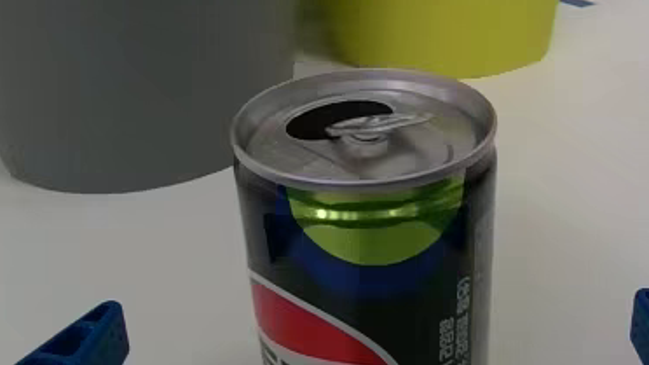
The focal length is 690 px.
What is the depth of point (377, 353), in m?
0.129
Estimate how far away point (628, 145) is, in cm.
34.5
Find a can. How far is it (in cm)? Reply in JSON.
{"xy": [365, 308], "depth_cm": 12.4}
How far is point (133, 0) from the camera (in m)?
0.285
